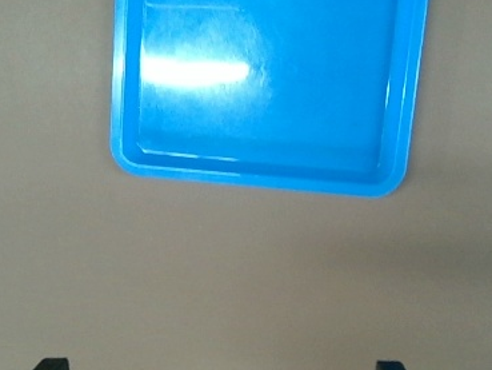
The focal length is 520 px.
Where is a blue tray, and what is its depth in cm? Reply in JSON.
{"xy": [267, 54], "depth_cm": 58.5}
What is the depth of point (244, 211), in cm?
61.6
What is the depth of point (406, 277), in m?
0.617
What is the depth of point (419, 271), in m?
0.615
